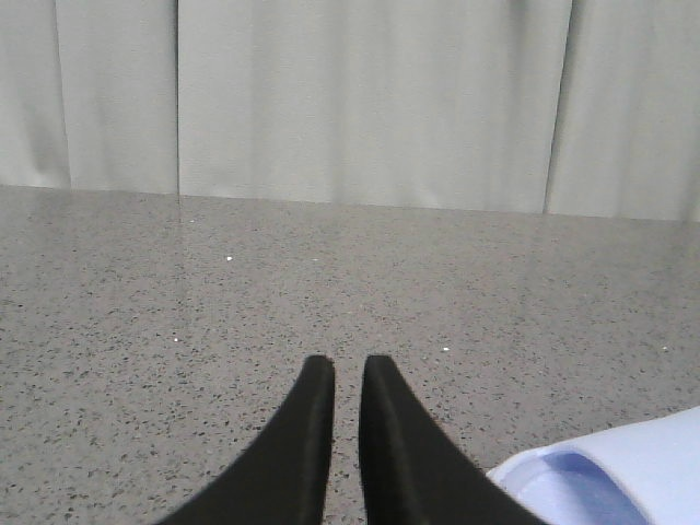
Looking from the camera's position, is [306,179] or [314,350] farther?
[306,179]

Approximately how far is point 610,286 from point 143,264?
0.375 m

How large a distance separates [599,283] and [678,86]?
32.7 cm

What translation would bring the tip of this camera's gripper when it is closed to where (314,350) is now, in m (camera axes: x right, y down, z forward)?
(-0.021, 0.032, 0.204)

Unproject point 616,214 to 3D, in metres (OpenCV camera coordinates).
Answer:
(0.318, -0.031, 0.650)

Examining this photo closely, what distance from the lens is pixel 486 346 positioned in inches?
13.31

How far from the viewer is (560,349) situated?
341 mm

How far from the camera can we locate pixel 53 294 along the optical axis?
1.198ft

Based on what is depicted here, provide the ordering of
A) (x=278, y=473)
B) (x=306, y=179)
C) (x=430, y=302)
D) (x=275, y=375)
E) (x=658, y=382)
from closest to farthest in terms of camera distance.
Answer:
(x=278, y=473) → (x=275, y=375) → (x=658, y=382) → (x=430, y=302) → (x=306, y=179)

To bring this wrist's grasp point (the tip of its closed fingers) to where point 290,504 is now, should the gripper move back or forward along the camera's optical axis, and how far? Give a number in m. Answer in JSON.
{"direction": "back", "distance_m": 0.052}

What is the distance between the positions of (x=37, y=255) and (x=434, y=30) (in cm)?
43.0

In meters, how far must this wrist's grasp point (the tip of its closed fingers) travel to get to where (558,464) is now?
0.143

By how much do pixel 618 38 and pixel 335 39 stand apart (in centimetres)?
30.1

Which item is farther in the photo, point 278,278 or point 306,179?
point 306,179

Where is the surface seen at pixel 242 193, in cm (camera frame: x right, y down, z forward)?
(-12.1, -5.3, 60.2)

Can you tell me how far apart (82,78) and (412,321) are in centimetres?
42.1

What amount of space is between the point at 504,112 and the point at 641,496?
49.7 centimetres

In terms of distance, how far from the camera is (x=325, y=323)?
1.158ft

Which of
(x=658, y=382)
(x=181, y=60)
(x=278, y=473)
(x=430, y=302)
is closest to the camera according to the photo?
(x=278, y=473)

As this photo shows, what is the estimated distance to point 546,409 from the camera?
282mm

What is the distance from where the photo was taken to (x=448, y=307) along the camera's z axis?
386mm

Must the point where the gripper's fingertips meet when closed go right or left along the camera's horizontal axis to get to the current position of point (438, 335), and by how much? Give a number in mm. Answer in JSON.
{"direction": "right", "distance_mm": 57}

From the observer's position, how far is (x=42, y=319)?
33.4 centimetres

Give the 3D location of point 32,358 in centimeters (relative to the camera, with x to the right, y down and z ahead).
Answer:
(-17.2, 6.4, 29.5)

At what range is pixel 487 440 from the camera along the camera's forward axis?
0.257m

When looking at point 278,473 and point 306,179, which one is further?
point 306,179

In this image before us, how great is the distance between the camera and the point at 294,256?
45.9 cm
